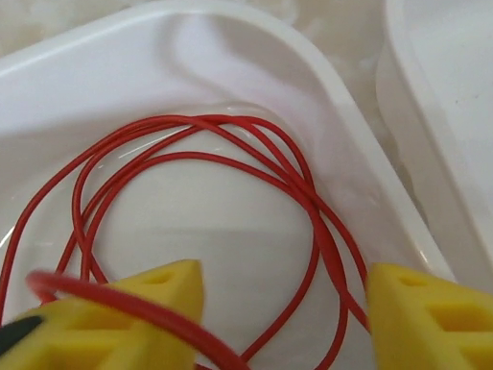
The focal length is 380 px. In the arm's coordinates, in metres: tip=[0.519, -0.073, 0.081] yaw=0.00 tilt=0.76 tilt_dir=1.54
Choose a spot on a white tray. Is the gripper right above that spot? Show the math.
White tray: at (198, 55)
Spot straight below the gripper: (280, 273)
Offset right in the image: about -0.030 m
Offset up in the image: about 0.071 m
Image right, in the arm's axes = (cos(yaw), sin(yaw)) = (cos(0.00), sin(0.00)) = (1.000, 0.000)
Image up, in the arm's axes = (-sin(yaw), cos(yaw)) = (0.000, 1.000)
Move = offset right * image right + offset up * image up = -0.030 * (1.000, 0.000) + 0.071 * (0.000, 1.000) = (-0.030, 0.071) m
Target = tip + move = (0.519, -0.073) + (-0.030, 0.071) = (0.489, -0.002) m
Distance to move = sqrt((-0.030)^2 + 0.071^2) = 0.077 m
Lined up (within 0.02 m)? 0.077 >= 0.02, so no
